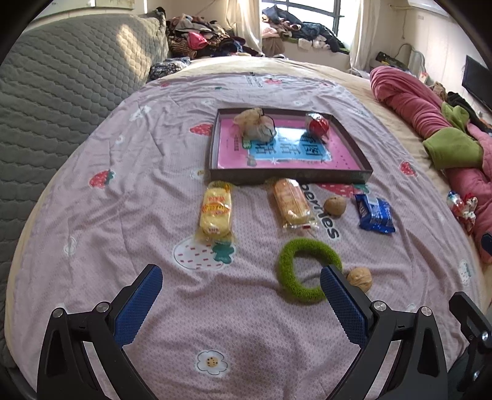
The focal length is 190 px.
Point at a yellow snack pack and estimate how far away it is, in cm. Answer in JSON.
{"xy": [216, 221], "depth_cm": 22.9}
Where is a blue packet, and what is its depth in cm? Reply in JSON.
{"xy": [374, 211], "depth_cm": 23.8}
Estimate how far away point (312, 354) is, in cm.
14.6
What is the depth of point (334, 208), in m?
0.255
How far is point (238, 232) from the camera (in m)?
0.248
